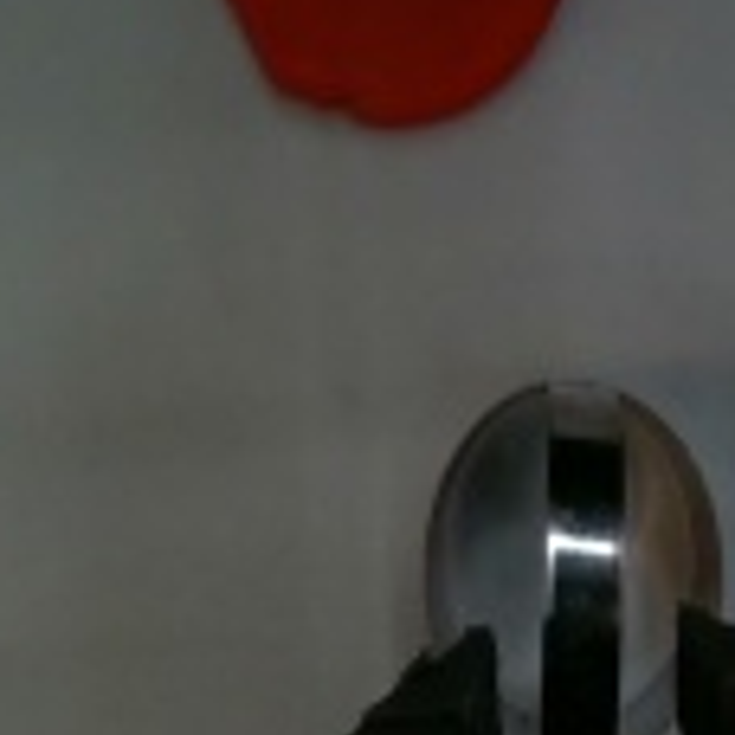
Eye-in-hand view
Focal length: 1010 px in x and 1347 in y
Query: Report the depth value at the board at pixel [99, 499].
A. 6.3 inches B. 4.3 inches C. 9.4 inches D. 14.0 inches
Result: C
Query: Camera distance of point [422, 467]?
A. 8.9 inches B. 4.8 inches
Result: A
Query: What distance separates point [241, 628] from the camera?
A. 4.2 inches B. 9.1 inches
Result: B
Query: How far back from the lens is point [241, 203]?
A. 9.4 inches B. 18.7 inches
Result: A
